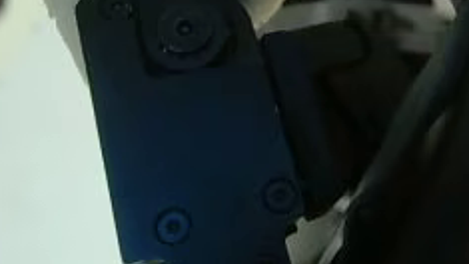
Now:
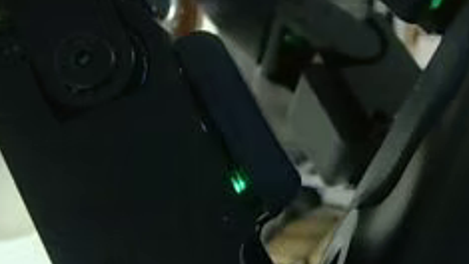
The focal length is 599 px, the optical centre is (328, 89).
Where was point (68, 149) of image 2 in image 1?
moved
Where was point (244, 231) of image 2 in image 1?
on the gripper
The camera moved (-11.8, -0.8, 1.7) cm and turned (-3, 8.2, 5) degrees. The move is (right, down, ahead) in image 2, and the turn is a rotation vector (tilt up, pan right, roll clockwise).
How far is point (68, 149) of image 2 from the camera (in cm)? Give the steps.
Match in image 1: it moved, so can't triangulate
Depth ~ 7.2 cm
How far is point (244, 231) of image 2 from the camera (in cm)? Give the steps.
Match in image 1: it moves with the camera, so can't triangulate
Depth ~ 7.0 cm
